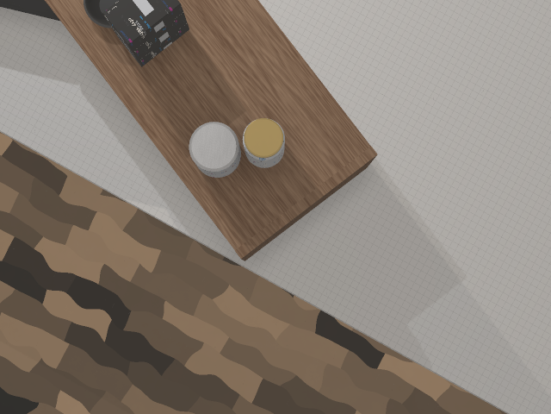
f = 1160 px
Prompt: So how far away from us is point [150, 72] in this picture (metres)?
Response: 1.84 meters

Prompt: So how far away from us is the jar at [263, 142] in this picture (metres)?
Response: 1.69 meters

Prompt: So how far away from us is the can at [215, 149] in this picture (metres)?
Response: 1.72 meters

Prompt: So how far away from us is point [280, 103] in this picture (metres)?
Response: 1.83 meters

Prompt: So how far away from us is the box at [146, 26] in this picture (metres)?
Response: 1.67 meters

